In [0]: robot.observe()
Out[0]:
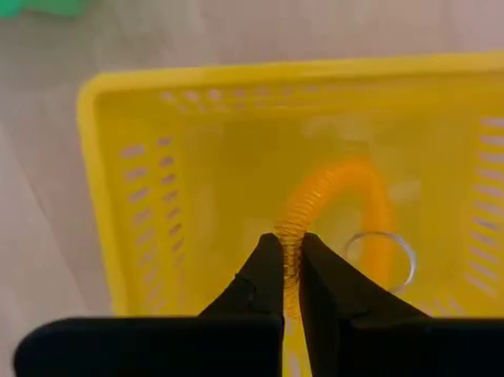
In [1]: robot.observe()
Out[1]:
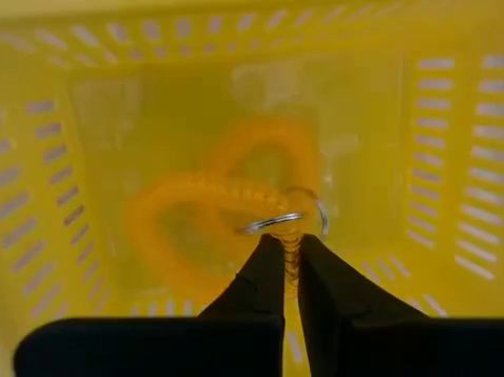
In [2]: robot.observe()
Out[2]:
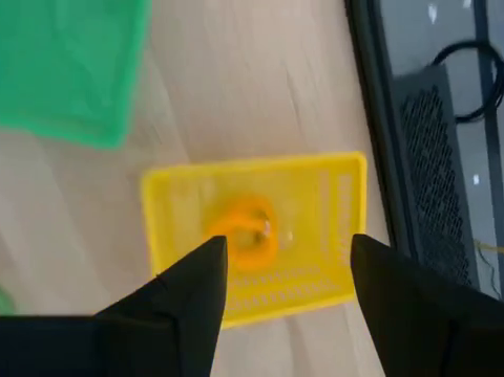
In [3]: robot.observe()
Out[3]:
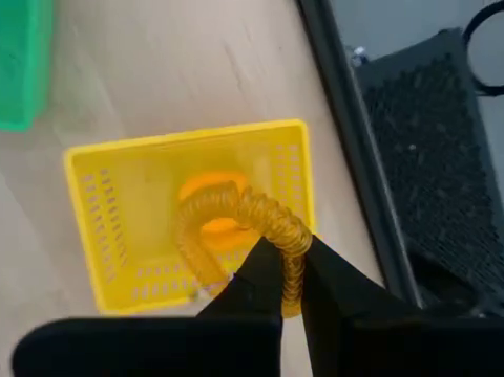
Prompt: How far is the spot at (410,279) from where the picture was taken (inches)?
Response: 12.3

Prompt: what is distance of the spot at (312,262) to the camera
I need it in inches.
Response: 3.3

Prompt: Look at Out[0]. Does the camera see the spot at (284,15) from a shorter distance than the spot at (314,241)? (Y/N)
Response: N

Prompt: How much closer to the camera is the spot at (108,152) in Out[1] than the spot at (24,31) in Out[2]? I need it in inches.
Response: 4.0

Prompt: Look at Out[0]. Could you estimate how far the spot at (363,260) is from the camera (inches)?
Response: 6.0

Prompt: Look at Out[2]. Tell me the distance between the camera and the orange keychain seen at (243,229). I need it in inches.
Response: 10.9

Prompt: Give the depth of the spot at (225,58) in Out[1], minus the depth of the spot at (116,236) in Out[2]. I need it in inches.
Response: -5.7

